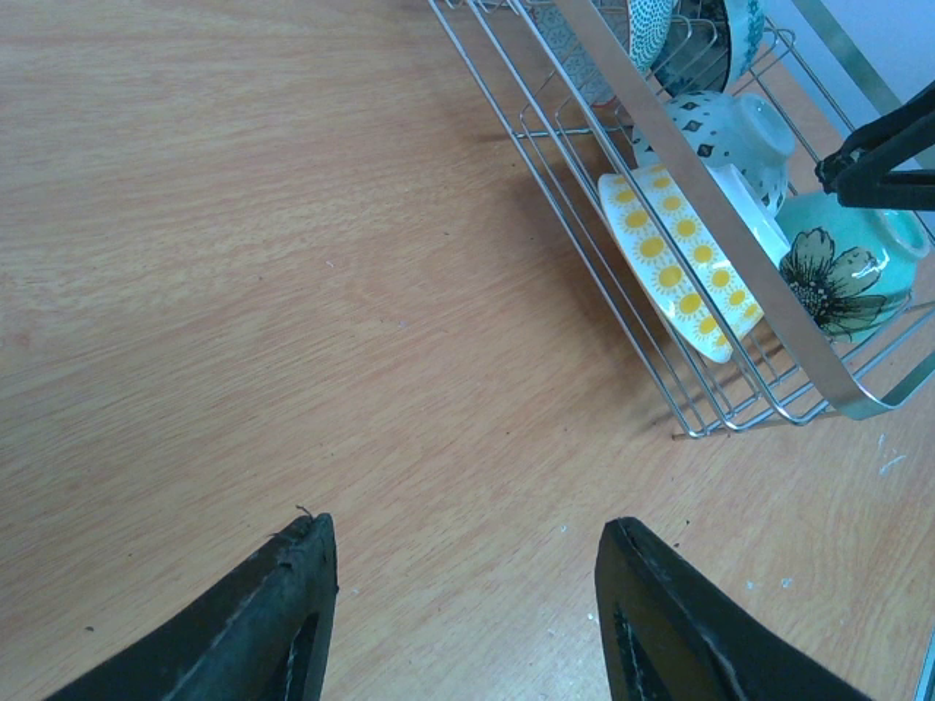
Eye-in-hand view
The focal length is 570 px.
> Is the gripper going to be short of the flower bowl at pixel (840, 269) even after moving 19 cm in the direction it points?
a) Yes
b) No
a
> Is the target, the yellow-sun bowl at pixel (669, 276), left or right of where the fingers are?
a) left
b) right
b
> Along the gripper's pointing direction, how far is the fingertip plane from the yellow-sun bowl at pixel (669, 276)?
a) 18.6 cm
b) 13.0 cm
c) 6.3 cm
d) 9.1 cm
a
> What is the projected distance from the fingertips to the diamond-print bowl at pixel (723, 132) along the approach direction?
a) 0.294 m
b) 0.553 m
a
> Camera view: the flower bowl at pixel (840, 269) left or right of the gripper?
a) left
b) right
b
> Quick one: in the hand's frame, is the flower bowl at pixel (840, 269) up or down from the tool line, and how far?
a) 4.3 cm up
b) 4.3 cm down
b
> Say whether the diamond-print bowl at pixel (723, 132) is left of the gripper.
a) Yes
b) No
b
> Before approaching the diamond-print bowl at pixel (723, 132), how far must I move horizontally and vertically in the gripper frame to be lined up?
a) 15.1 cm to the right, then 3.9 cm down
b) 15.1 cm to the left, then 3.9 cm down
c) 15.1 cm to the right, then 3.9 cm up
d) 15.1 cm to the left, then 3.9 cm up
c
